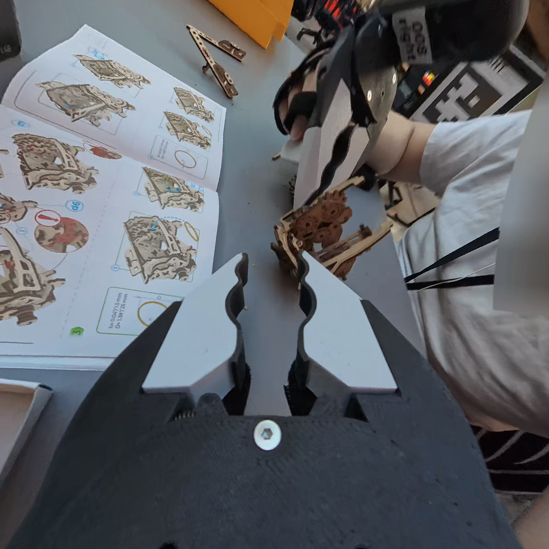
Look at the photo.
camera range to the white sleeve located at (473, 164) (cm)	36.3
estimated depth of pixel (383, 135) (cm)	39.6
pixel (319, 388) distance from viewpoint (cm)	7.0
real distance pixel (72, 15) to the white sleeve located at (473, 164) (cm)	52.9
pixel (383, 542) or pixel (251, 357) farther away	pixel (251, 357)
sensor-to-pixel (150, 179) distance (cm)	17.0
